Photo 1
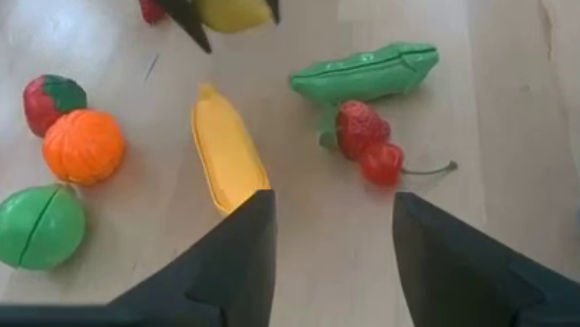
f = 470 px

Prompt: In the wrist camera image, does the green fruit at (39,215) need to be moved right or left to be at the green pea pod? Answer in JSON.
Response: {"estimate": "right"}

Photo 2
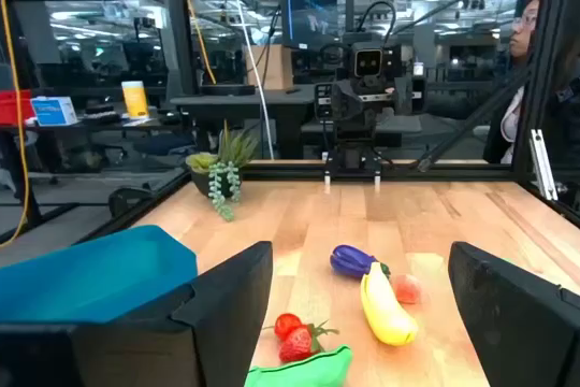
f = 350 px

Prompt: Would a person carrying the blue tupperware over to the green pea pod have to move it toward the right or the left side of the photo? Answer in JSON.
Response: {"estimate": "right"}

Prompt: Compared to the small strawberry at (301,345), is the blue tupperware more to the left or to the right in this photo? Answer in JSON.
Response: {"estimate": "left"}

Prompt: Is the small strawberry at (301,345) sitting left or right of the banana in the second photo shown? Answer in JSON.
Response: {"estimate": "left"}

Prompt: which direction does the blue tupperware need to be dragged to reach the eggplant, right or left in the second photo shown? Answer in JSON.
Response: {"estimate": "right"}

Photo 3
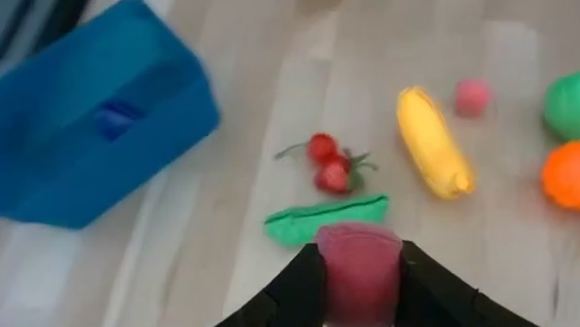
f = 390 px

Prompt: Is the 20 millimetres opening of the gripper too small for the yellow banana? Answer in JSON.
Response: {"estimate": true}

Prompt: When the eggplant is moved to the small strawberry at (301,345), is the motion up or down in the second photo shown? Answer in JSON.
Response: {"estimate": "down"}

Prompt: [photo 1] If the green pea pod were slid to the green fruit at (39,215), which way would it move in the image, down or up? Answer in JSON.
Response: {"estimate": "down"}

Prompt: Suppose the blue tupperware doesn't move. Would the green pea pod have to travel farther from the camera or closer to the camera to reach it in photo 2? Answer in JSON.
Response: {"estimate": "farther"}

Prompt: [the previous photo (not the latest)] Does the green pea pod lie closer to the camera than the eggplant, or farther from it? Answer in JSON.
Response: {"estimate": "closer"}

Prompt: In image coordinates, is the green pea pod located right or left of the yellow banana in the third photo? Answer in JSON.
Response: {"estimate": "left"}

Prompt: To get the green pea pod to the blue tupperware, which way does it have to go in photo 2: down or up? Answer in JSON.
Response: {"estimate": "up"}

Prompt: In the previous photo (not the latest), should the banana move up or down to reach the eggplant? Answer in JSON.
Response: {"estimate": "up"}

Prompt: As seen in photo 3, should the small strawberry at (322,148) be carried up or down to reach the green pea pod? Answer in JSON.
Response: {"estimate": "down"}

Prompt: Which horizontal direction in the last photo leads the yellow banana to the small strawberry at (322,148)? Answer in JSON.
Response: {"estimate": "left"}

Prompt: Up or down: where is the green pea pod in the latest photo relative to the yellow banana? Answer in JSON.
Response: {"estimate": "down"}

